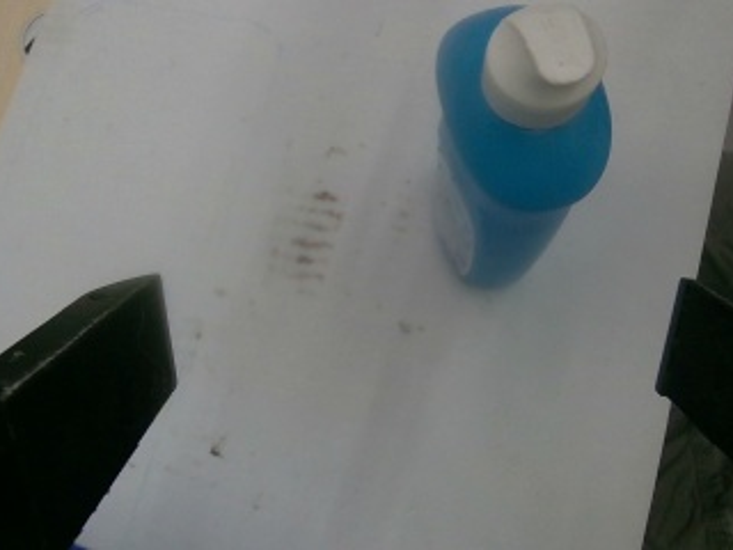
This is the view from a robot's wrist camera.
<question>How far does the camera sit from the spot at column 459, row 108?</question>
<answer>Approx. 16.3 centimetres.</answer>
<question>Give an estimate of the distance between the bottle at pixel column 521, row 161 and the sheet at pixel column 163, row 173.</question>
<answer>Approx. 27.7 centimetres.</answer>
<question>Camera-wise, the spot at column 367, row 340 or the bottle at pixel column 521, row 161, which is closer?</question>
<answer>The bottle at pixel column 521, row 161.</answer>
